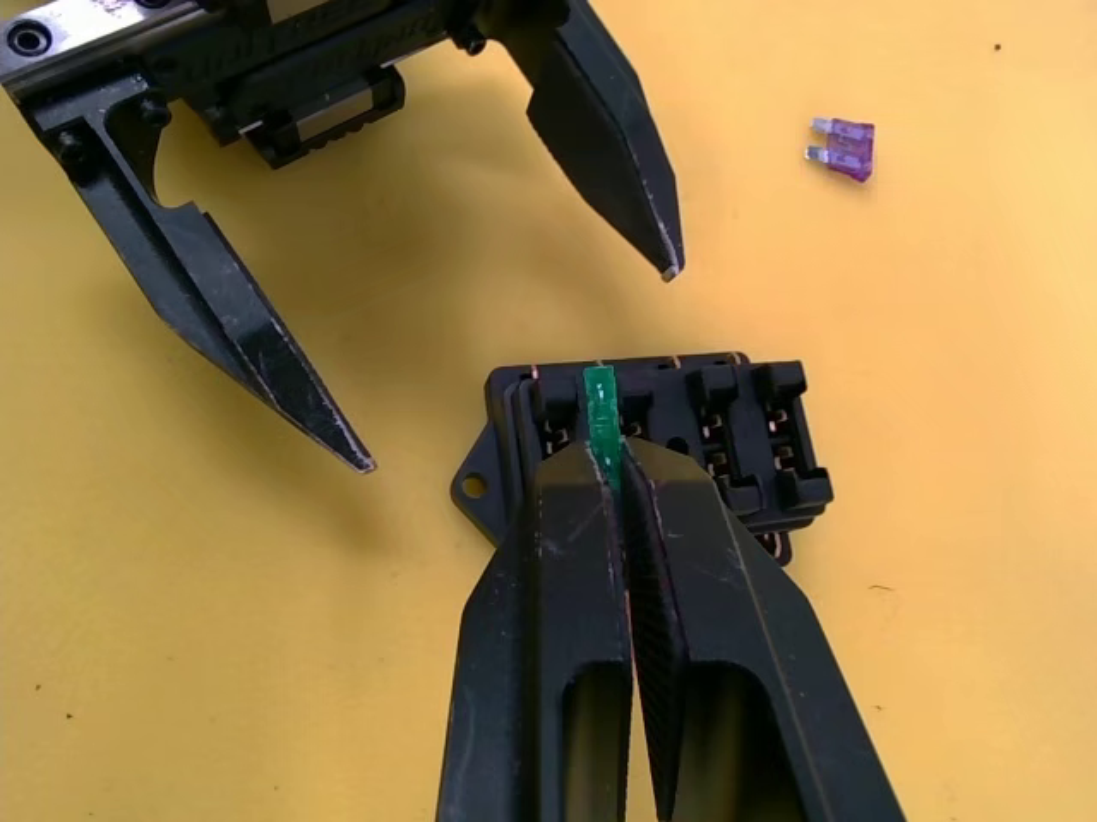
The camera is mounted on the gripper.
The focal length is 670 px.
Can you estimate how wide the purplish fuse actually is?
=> I'd estimate 2 cm.
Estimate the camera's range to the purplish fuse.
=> Estimated at 18 cm.
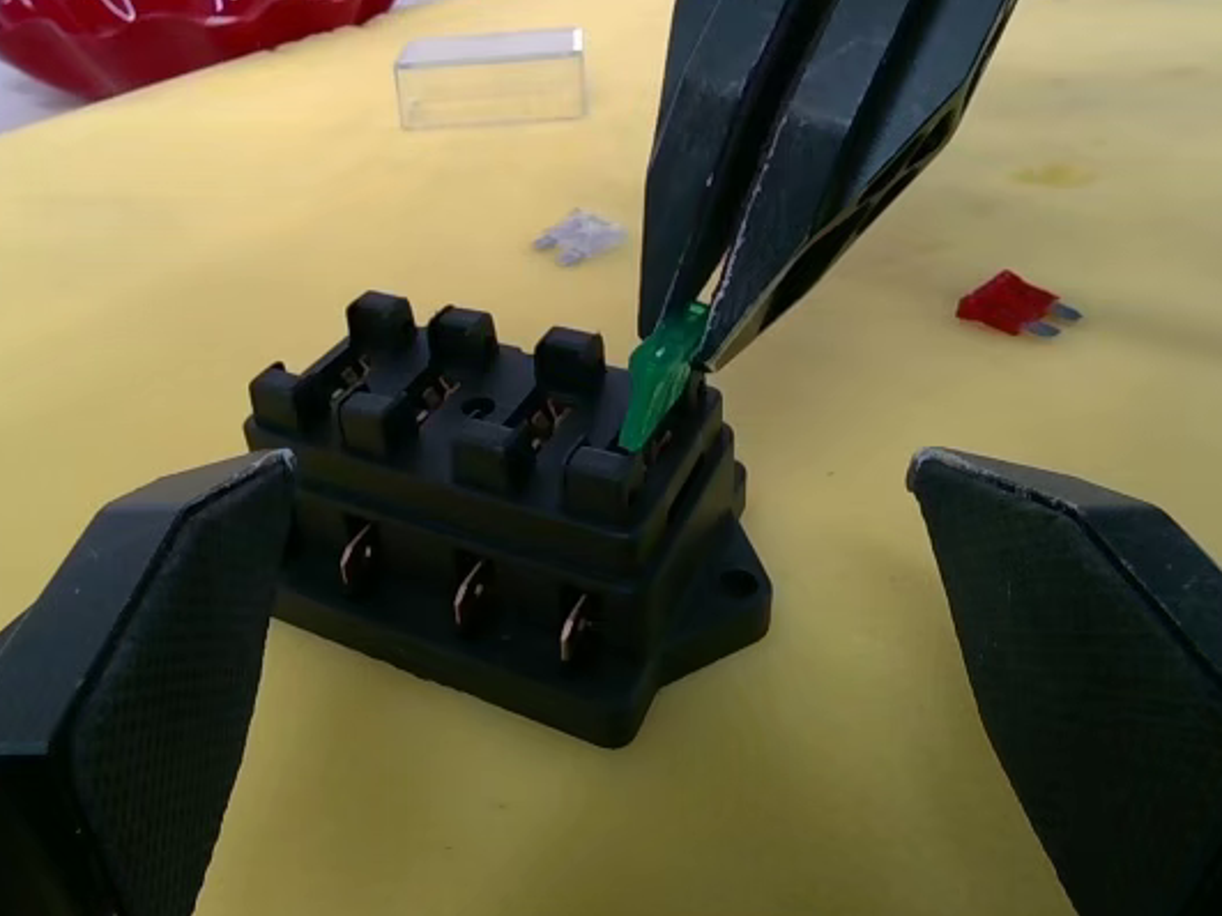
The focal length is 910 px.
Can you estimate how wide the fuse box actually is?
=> I'd estimate 5 cm.
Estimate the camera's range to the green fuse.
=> Estimated at 11 cm.
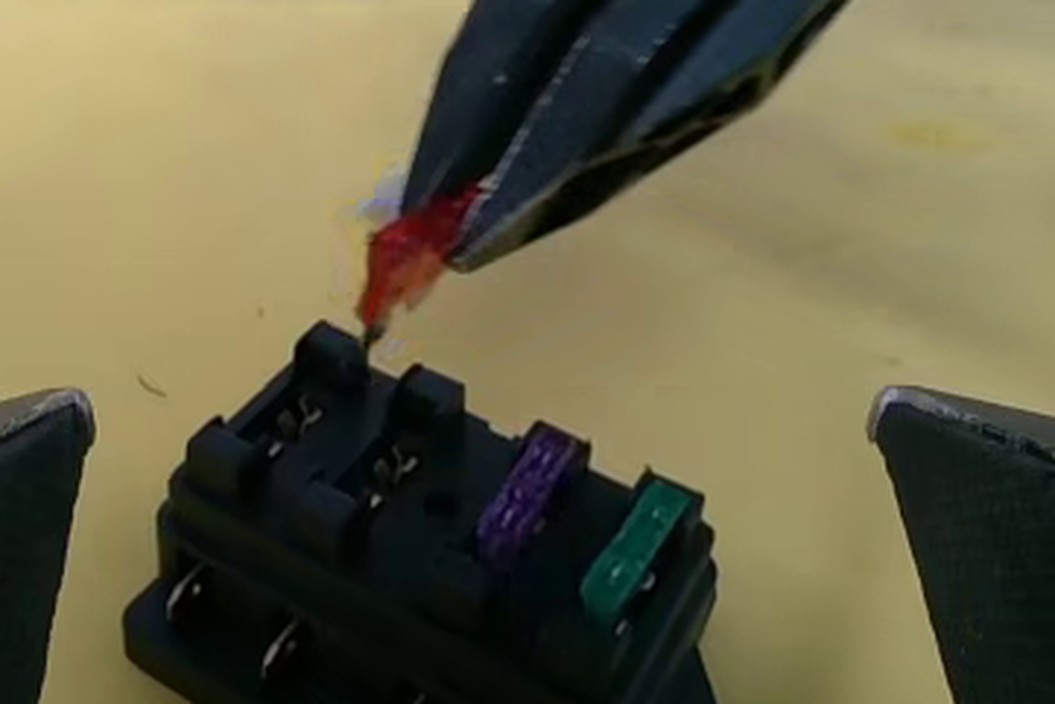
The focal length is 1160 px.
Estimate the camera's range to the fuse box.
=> Estimated at 13 cm.
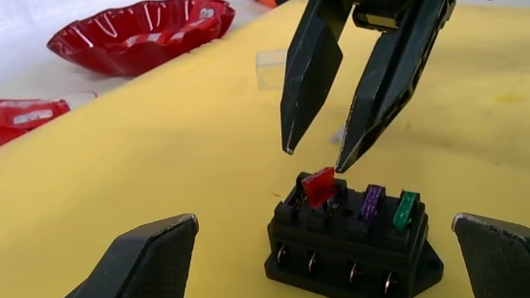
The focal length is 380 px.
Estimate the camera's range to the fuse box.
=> Estimated at 15 cm.
